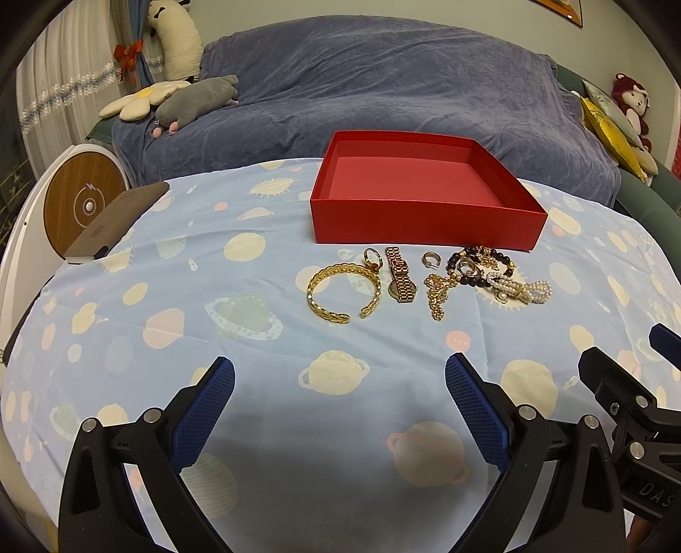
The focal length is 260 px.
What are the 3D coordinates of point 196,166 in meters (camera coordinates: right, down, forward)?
(-0.545, -0.446, 0.804)

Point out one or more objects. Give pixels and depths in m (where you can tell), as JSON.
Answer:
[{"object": "gold chain", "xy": [438, 292]}, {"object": "pale blue planet-print cloth", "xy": [178, 280], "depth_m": 0.229}, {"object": "small gold ring", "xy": [371, 255]}, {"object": "small silver open ring", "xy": [430, 259]}, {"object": "gold link watch", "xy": [400, 274], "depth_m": 0.217}, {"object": "brown phone-like slab", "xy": [114, 221]}]

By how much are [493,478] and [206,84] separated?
1.427m

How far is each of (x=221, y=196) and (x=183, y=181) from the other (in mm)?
168

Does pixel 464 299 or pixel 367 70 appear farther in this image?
pixel 367 70

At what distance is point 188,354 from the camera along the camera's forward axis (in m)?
0.174

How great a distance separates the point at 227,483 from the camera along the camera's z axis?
0.113 m

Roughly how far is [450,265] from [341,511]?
0.210m

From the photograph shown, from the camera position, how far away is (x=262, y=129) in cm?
73.7

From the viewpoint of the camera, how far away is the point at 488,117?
0.731 m

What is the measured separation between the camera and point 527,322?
18.2cm

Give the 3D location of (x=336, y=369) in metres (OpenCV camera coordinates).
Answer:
(-0.004, 0.055, 0.167)

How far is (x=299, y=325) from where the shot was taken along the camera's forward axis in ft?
0.631

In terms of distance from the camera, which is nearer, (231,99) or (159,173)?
(159,173)

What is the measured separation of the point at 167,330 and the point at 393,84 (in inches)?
46.77

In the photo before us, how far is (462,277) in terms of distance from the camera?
216 mm

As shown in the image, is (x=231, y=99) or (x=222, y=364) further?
(x=231, y=99)

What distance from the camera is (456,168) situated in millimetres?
375
